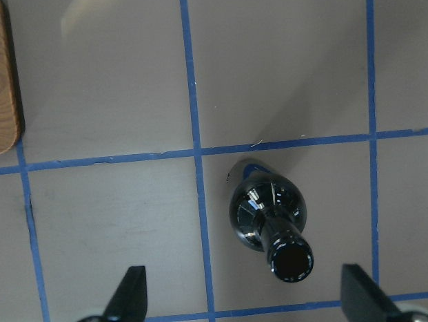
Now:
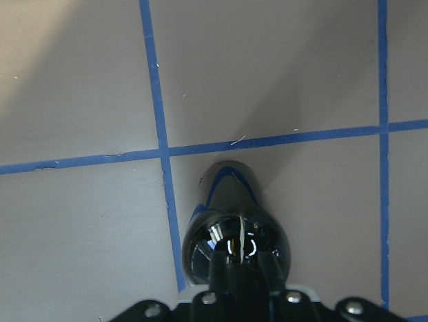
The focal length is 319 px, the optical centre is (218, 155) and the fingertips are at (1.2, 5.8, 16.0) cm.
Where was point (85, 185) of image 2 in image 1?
[132, 177]
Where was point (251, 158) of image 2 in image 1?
[268, 158]
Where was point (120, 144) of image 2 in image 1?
[163, 144]
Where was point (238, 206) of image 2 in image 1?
[268, 177]
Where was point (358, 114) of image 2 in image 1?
[352, 124]
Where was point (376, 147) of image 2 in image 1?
[367, 151]
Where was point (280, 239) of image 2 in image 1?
[301, 201]
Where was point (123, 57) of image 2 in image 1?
[168, 76]
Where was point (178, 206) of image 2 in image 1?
[207, 196]
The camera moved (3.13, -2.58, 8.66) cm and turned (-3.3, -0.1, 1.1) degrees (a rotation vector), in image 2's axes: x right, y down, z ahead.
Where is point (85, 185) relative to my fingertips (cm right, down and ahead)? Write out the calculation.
Match in image 1: (132, 177)
Lens distortion: small
Without the rotation = (132, 177) rotated by (3.3, 0.1, -1.1) degrees = (133, 160)
Parallax in x = 133 - 85 = 48 px
Pixels from centre = 133 - 218 = -85 px
Depth = (focal length · move right - pixels from centre · move ahead) / parallax = (319 · 3.13 - (-85) · 8.66) / 48 = (998.47 - (-736.1)) / 48 = 1734.57 / 48 = 36.1 cm
Right of the camera = (x - centre x) · depth / focal length = (85 - 218) · 36.1 / 319 = -15.1 cm
Down from the camera = (y - centre y) · depth / focal length = (185 - 155) · 36.1 / 319 = 3.4 cm
Offset = (right, down, depth) - fingertips = (-15.1, 3.4, 36.1) - (1.2, 5.8, 16.0) = (-16.3, -2.4, 20.1) cm
Between the fingers? no
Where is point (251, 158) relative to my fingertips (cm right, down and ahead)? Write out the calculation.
Match in image 1: (268, 158)
Lens distortion: small
Without the rotation = (268, 158) rotated by (3.3, 0.1, -1.1) degrees = (269, 139)
Parallax in y = 139 - 158 = -19 px
Pixels from centre = 139 - 155 = -16 px
Depth = (focal length · move down - pixels from centre · move ahead) / parallax = (319 · (-2.58) - (-16) · 8.66) / (-19) = (-823.02 - (-138.56)) / (-19) = -684.46 / (-19) = 36.0 cm
Right of the camera = (x - centre x) · depth / focal length = (251 - 218) · 36.0 / 319 = 3.7 cm
Down from the camera = (y - centre y) · depth / focal length = (158 - 155) · 36.0 / 319 = 0.3 cm
Offset = (right, down, depth) - fingertips = (3.7, 0.3, 36.0) - (1.2, 5.8, 16.0) = (2.5, -5.5, 20.0) cm
Between the fingers? no
